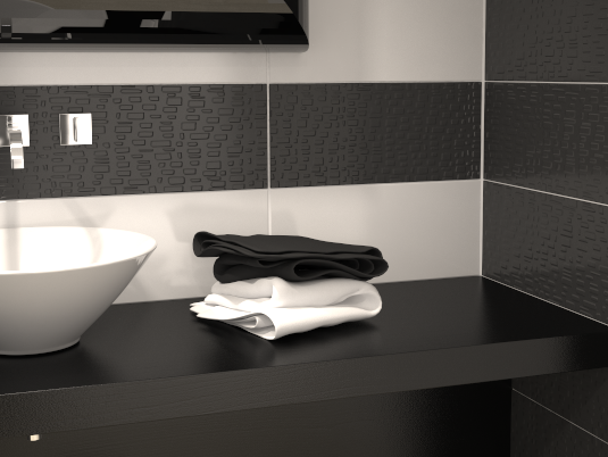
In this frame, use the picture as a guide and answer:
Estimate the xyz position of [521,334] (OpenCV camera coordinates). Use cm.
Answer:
(49, 24, 227)

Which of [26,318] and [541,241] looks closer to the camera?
[26,318]

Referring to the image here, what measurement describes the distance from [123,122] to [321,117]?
20.8 inches

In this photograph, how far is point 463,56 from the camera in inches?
110

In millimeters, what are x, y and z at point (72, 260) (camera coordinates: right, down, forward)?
(-551, 76, 2406)

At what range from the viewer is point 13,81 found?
2.43 meters

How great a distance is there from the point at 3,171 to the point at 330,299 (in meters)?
0.85

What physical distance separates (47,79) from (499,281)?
1331 mm

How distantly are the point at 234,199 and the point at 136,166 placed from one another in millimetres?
272

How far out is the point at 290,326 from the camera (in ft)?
7.28

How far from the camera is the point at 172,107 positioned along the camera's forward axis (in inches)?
101

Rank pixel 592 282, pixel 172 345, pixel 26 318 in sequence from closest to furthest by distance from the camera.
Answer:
pixel 26 318 → pixel 172 345 → pixel 592 282

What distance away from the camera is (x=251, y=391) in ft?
6.68

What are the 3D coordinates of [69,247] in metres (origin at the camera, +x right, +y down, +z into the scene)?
(-0.56, 0.04, 2.43)

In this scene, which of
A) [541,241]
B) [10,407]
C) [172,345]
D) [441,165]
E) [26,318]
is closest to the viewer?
[10,407]

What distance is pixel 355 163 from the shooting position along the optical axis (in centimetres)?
274

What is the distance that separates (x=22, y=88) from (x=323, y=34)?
787 mm

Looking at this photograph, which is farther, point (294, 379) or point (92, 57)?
point (92, 57)

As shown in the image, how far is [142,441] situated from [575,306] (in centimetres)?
111

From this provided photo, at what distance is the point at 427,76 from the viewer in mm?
2775

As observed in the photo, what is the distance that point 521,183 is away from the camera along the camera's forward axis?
267cm

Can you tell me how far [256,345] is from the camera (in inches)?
86.6

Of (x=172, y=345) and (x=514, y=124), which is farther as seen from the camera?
(x=514, y=124)
